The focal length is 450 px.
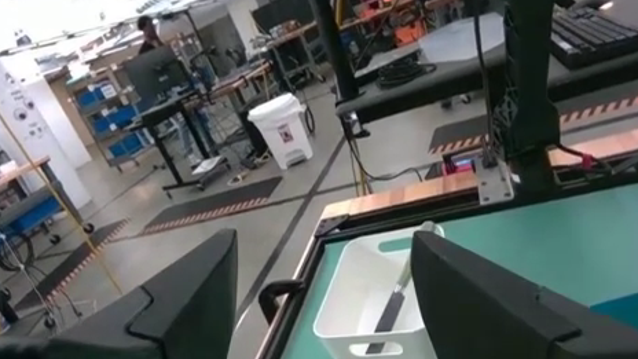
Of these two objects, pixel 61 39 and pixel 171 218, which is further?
pixel 61 39

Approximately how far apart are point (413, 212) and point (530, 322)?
73.6 cm

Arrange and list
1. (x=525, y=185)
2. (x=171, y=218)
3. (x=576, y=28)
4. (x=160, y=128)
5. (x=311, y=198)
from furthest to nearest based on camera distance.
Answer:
(x=160, y=128) > (x=171, y=218) > (x=311, y=198) > (x=576, y=28) > (x=525, y=185)

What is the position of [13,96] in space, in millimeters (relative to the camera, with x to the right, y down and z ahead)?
(-3220, -868, 4408)

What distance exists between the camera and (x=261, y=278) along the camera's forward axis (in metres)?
2.530

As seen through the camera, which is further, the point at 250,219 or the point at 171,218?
the point at 171,218

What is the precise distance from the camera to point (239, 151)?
485.5 centimetres

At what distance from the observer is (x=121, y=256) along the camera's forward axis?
3641 mm

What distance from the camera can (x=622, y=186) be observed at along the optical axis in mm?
634

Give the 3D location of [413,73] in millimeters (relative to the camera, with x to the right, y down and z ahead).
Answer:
(223, -254, 1081)

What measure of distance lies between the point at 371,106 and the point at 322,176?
244.6 centimetres

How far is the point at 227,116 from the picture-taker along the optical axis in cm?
514.3

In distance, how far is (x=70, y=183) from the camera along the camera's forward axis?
15.890ft

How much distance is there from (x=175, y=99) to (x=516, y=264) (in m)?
4.141

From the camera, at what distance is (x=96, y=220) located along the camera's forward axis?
4.863 m

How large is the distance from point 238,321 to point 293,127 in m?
2.054

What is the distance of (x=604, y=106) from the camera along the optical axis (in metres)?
2.647

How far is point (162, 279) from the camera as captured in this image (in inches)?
2.95

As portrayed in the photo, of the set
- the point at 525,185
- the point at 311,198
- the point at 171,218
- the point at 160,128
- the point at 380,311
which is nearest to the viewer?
the point at 380,311

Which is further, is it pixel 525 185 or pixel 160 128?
pixel 160 128

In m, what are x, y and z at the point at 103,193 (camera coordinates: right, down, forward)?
(-2.714, 0.173, 5.415)

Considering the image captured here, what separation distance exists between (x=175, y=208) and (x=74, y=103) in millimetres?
2316

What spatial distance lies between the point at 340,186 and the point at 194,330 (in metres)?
3.171
